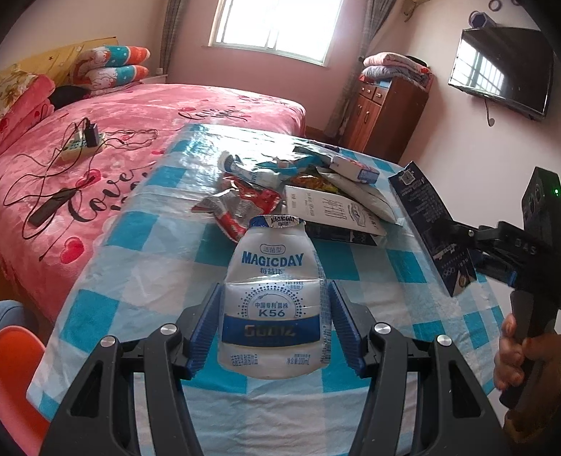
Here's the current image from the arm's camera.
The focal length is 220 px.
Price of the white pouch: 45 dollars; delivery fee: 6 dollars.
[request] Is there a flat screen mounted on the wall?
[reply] Yes, at the upper right.
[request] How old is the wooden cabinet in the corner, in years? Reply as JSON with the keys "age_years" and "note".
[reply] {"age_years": null, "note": "The cabinet's age can't be told from the photo."}
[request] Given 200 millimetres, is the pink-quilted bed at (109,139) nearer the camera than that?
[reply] no
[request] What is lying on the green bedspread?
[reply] The bedspread is pink; cables lie on it.
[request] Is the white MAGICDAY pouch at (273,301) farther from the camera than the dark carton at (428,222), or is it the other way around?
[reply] the dark carton
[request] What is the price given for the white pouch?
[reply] The white pouch is priced at 45 dollars.
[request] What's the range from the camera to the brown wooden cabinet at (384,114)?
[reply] roughly 1281 millimetres
